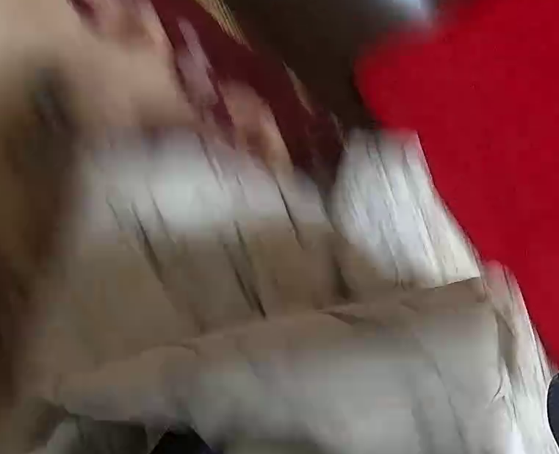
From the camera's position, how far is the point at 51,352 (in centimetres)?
15.2

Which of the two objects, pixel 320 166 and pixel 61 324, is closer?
pixel 61 324

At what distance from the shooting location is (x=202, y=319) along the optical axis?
19.5 centimetres

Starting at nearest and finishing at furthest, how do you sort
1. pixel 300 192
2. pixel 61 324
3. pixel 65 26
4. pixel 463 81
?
pixel 61 324, pixel 65 26, pixel 300 192, pixel 463 81

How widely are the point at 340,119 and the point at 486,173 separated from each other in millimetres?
139

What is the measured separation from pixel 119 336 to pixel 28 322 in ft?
0.128

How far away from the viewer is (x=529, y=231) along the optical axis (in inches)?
15.73

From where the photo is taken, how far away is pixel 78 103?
196 millimetres

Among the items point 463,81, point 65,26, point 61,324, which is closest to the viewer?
point 61,324

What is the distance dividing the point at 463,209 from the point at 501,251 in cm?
7.8

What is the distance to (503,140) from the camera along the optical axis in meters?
0.343

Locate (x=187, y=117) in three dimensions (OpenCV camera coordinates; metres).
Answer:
(-0.050, -0.056, 0.230)

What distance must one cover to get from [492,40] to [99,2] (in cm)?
27.7

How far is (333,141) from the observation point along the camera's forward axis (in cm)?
30.6

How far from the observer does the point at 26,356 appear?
0.147 m

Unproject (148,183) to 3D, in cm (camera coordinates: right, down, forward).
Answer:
(-6.2, -2.0, 20.3)

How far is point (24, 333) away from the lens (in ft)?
0.496

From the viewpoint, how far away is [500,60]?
1.008ft

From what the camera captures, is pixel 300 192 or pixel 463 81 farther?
pixel 463 81

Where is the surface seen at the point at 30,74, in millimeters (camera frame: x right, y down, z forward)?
(-123, -72, 184)

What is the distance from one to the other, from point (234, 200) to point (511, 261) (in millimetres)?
322

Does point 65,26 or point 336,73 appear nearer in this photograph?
point 65,26

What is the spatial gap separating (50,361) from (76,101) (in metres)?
0.116
